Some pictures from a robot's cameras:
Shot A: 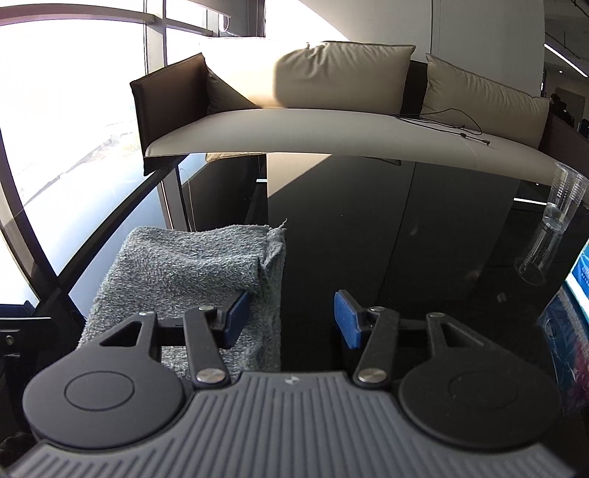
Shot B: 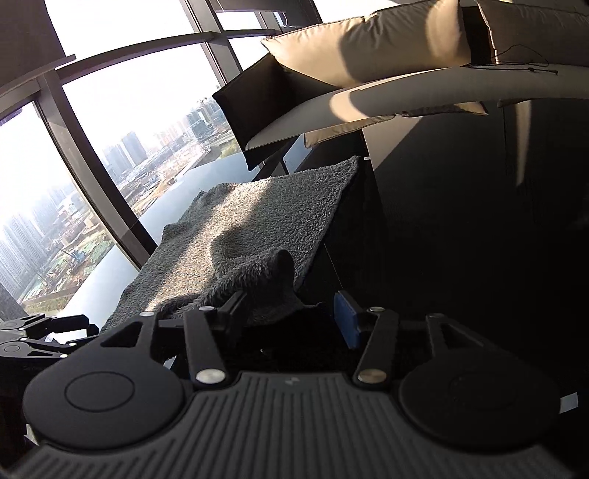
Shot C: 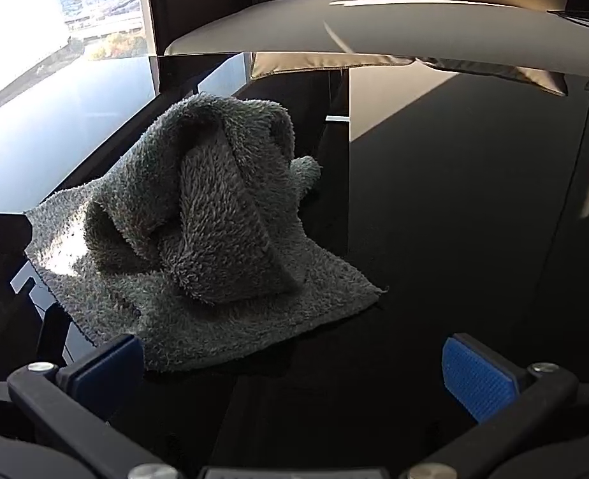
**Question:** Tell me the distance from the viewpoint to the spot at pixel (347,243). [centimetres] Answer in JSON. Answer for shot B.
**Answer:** {"answer_cm": 22}

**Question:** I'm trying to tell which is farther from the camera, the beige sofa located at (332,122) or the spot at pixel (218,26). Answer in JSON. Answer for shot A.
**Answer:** {"answer": "spot at pixel (218,26)"}

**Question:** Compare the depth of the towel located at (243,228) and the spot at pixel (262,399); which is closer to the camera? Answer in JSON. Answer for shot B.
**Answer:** {"answer": "spot at pixel (262,399)"}

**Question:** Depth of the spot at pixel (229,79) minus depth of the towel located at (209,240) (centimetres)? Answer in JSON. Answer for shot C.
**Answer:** {"answer_cm": 30}

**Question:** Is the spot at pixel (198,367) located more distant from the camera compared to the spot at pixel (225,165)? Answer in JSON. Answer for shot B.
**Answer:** {"answer": false}

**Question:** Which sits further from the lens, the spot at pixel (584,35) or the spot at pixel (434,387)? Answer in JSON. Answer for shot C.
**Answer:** {"answer": "spot at pixel (584,35)"}

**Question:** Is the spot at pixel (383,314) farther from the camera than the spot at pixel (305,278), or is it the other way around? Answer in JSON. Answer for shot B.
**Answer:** {"answer": "spot at pixel (305,278)"}

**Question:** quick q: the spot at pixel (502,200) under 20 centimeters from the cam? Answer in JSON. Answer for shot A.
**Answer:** {"answer": false}

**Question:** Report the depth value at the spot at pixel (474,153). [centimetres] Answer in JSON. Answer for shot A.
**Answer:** {"answer_cm": 70}

